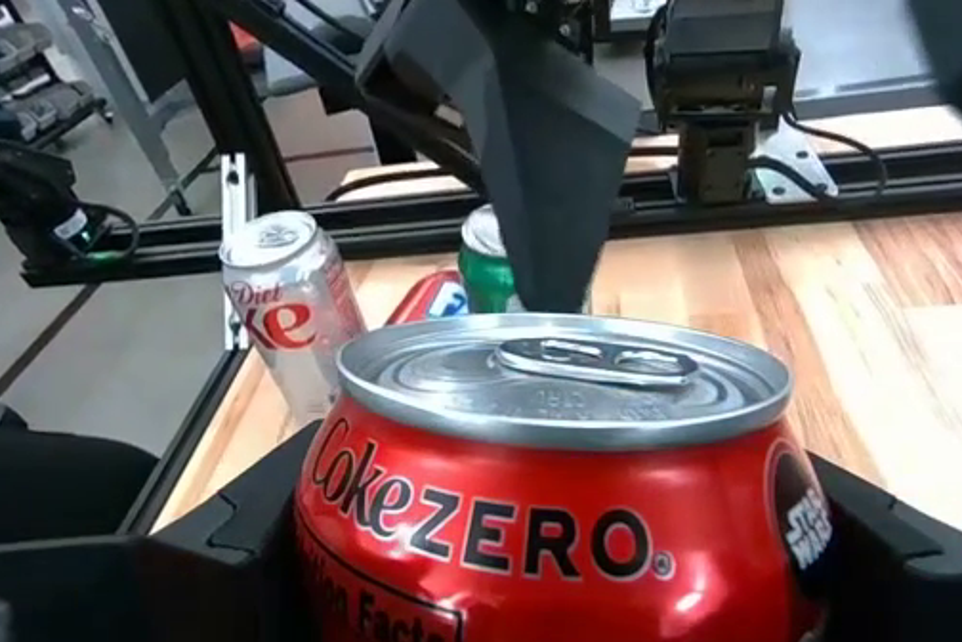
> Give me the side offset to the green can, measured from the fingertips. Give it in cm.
Left: 0.9 centimeters.
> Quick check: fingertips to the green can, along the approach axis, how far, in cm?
~19.6 centimeters.
